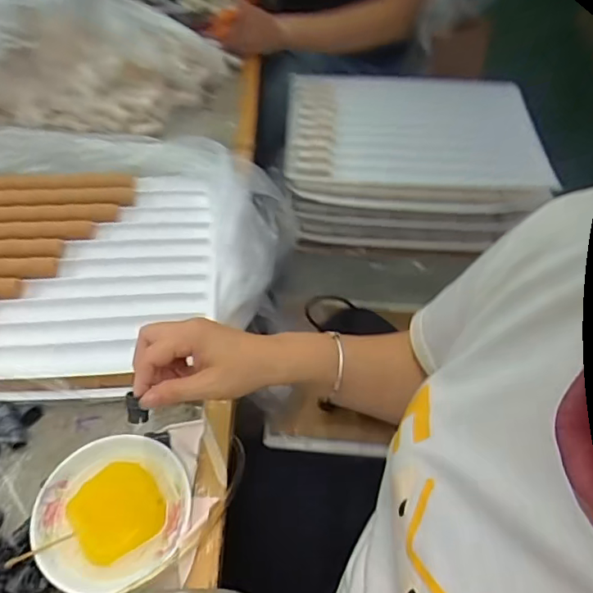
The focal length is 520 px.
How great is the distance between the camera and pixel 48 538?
453mm

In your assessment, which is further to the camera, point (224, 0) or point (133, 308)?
point (224, 0)

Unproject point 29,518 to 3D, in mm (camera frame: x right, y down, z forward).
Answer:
(-243, 201, 472)

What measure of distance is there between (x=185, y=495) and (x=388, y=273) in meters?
0.63

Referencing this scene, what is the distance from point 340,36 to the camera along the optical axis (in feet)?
3.57

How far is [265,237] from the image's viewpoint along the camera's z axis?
26.71 inches

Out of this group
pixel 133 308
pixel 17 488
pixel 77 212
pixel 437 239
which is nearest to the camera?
pixel 17 488

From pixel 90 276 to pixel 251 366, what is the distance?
0.950ft

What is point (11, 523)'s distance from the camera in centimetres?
47.3

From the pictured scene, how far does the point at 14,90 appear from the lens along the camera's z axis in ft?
2.51

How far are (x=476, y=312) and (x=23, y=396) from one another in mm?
459

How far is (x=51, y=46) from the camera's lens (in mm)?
841

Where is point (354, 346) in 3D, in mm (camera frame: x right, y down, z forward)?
(52, 45, 467)

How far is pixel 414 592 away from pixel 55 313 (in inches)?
18.21

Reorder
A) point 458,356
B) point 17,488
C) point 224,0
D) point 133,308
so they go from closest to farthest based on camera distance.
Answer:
point 458,356, point 17,488, point 133,308, point 224,0

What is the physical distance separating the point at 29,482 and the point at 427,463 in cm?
39.1

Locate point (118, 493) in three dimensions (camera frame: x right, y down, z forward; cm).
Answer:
(-16.1, 17.8, 46.9)

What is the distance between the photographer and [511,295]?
0.950 feet

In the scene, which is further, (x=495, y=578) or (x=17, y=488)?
(x=17, y=488)

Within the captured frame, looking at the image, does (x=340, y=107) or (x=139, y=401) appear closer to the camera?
(x=139, y=401)

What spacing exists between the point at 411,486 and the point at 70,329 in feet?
1.35

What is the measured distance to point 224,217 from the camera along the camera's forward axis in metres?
0.66

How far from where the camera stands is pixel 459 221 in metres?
0.90
